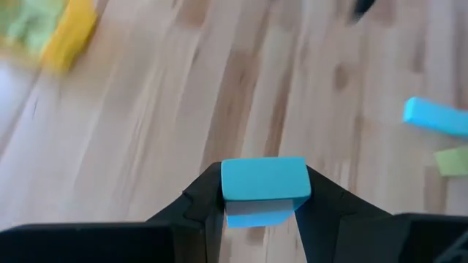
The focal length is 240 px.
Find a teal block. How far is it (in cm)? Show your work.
Location: (264, 181)
Edge pixels: (222, 194), (311, 188)
Apparent size = √((311 − 222)² + (194 − 188)²) = 89 px
True size ≈ 3.0 cm
Depth = focal length × true size ÷ apparent size = 240 × 3.0 ÷ 89 = 8.1 cm
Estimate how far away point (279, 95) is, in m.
0.31
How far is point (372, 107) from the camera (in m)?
0.31
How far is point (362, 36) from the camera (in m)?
0.34
